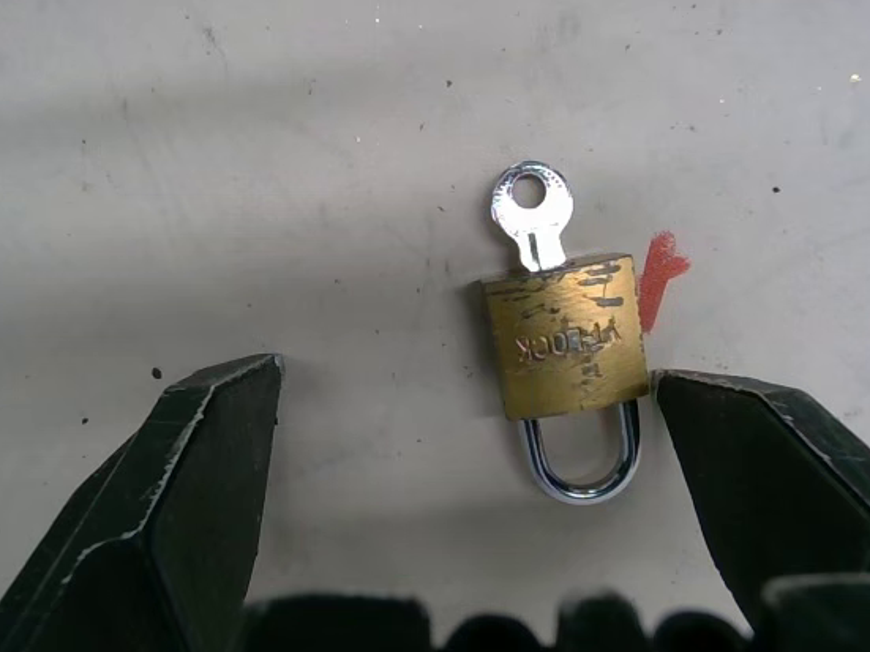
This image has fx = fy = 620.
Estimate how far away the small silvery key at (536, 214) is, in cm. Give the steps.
Real size: about 1.3 cm
Edges: (506, 235), (571, 192)
Apparent size = sqrt((571 - 506)^2 + (235 - 192)^2) = 78 px
Depth = focal length * real size / apparent size = 620 * 1.3 / 78 = 10.3 cm
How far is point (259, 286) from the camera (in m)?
0.108
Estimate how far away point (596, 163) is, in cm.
10.5
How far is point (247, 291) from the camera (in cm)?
10.8
